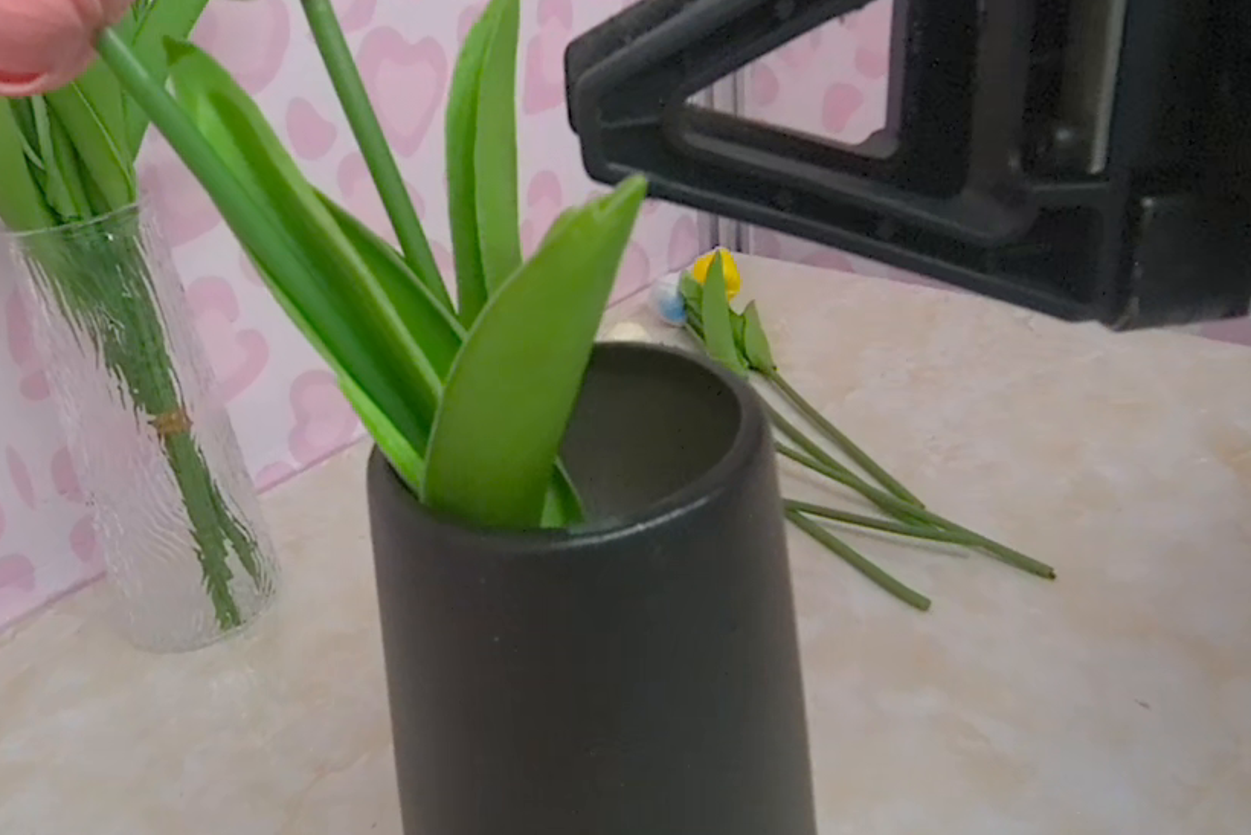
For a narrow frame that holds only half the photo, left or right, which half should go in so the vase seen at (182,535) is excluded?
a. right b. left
a
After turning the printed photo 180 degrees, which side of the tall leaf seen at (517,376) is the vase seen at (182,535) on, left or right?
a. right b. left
a
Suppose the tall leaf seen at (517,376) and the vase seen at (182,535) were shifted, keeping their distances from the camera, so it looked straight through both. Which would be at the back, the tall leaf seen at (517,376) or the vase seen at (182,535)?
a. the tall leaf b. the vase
b
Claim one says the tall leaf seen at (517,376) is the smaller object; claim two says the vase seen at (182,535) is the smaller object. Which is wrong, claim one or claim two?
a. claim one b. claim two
b
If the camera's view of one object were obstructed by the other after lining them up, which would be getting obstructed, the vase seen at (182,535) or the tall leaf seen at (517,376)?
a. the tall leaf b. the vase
b
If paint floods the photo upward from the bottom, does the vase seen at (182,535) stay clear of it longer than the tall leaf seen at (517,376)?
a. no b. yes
a
